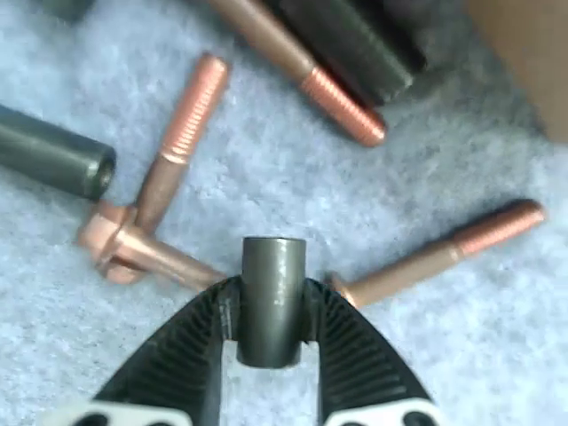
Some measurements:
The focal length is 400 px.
### What is the true 3D distance from the sleeve near (272, 262) to pixel (398, 390) in centimetres? Answer in JSON.
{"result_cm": 4.5}

### What is the true 3D distance from pixel (289, 169) to pixel (238, 380) in centimetres? Answer in JSON.
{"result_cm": 9.3}

### What is the true 3D distance from pixel (518, 52) to pixel (459, 290) in centimetres? Answer in JSON.
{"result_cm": 8.2}

### What is the true 3D distance from pixel (494, 114) to pixel (406, 216) in centimetres? Answer in JSON.
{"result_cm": 3.9}

### How much distance separates the camera from the sleeve near (272, 262) in centimetres? Answer in JSON.
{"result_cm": 10.9}

